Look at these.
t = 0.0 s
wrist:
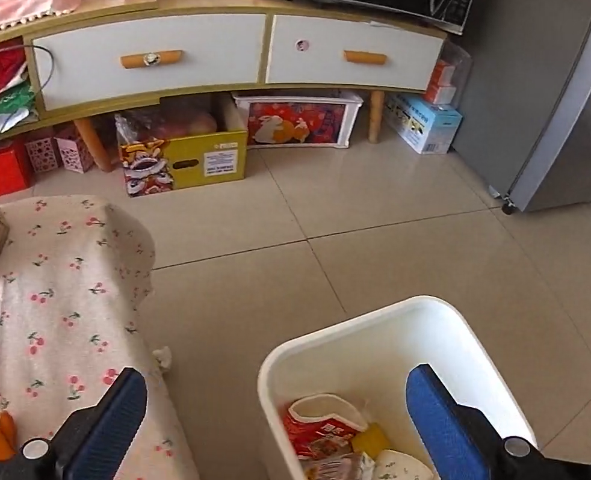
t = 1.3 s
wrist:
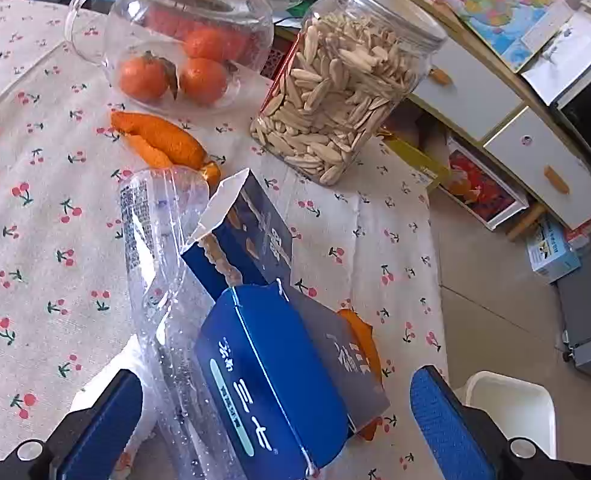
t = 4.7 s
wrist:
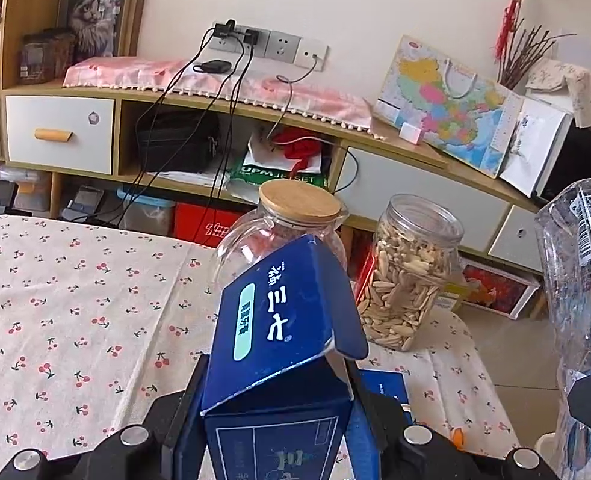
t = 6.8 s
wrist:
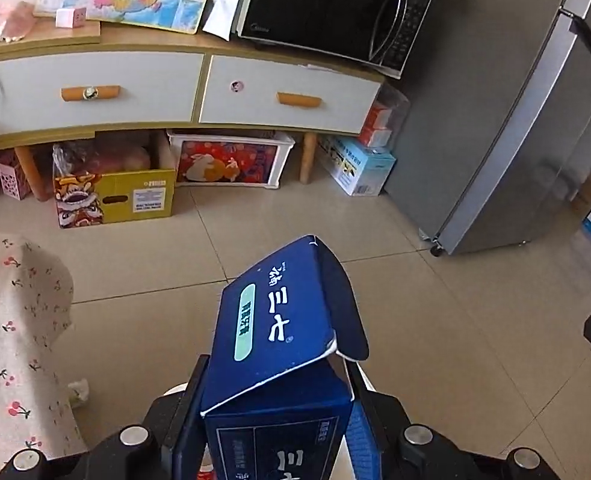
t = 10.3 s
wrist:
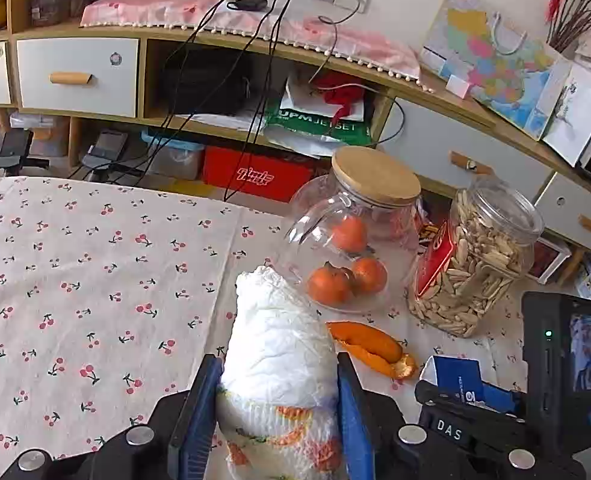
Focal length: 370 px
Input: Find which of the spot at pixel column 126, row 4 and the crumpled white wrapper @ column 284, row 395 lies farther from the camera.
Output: spot at pixel column 126, row 4
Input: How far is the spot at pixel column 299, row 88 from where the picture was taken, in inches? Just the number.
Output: 32.7
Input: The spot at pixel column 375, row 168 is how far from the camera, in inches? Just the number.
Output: 12.7
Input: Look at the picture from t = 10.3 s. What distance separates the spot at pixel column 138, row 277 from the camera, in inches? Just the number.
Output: 12.6
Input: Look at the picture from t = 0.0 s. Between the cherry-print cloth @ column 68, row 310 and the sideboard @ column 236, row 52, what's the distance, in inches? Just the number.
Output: 25.7
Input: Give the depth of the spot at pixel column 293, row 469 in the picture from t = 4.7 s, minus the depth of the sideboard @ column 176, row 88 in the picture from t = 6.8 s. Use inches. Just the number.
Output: -24.5
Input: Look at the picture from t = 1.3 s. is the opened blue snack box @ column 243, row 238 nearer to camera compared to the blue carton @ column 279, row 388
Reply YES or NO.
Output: NO.
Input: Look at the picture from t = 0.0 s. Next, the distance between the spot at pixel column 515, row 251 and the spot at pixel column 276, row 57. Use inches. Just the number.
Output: 30.2
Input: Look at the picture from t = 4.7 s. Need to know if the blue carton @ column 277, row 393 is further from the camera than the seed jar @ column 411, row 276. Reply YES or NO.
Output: NO.
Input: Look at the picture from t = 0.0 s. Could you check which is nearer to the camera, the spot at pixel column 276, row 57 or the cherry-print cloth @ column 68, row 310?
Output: cherry-print cloth @ column 68, row 310
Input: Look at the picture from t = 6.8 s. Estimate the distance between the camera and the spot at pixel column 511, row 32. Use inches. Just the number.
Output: 28.7
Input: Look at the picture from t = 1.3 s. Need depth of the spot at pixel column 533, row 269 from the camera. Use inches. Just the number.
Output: 43.4
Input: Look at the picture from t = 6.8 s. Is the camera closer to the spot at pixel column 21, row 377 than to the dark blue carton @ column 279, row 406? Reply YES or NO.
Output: NO.
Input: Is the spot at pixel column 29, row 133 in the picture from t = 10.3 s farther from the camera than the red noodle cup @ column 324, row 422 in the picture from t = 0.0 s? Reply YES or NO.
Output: YES.
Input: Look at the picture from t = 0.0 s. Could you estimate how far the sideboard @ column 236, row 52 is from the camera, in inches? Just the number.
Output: 27.8
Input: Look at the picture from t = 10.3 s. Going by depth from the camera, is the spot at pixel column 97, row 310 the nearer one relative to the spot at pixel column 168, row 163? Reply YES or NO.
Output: YES.
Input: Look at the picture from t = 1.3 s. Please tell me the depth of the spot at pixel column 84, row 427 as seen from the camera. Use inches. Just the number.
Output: 2.8
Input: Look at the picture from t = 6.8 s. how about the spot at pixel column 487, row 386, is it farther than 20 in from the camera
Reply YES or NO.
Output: YES.
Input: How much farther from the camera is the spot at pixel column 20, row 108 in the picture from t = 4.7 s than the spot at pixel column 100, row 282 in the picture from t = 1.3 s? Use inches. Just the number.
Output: 22.3
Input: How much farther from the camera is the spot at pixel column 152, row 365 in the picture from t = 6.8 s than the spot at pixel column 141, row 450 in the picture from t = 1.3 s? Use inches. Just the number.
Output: 16.6
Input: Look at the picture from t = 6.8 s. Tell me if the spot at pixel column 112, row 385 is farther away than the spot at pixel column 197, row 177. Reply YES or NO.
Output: NO.
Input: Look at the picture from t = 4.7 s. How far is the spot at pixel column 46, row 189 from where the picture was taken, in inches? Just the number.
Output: 35.9
